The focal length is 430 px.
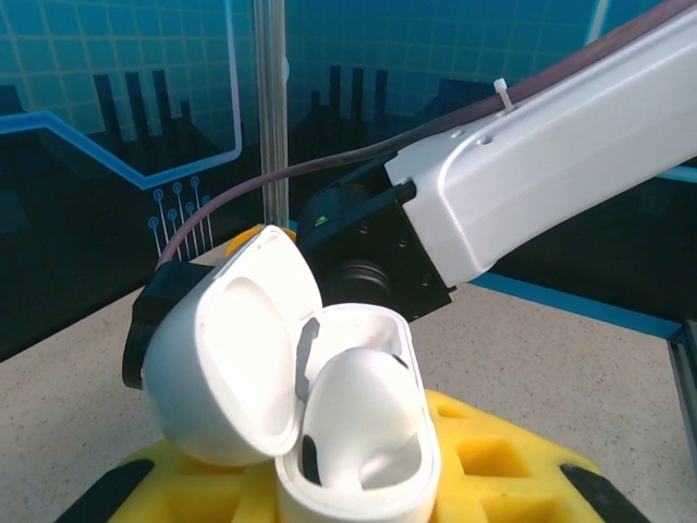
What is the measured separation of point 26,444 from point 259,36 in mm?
663

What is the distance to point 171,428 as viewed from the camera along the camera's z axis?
60mm

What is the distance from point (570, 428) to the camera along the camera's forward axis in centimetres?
43.6

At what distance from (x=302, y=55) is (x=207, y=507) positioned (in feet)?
2.56

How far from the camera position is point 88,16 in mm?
490

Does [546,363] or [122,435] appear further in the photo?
[546,363]

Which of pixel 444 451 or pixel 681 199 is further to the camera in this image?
pixel 681 199

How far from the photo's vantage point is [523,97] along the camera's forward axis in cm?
18.4

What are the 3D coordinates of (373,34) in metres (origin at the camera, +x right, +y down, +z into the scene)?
(0.039, -0.357, 0.665)

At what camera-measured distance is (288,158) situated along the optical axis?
0.83 m

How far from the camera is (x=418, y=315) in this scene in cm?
19.2

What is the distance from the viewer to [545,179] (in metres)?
0.17

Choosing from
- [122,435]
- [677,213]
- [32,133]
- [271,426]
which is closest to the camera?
[271,426]

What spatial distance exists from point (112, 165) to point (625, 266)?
74.4cm

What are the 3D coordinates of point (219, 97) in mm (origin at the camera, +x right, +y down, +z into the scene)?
(-212, -268, 692)

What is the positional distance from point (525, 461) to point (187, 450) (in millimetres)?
52

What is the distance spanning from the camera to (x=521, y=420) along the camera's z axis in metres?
0.44

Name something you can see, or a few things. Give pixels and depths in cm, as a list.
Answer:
- small rounded white charging case [251, 369]: 6.3 cm
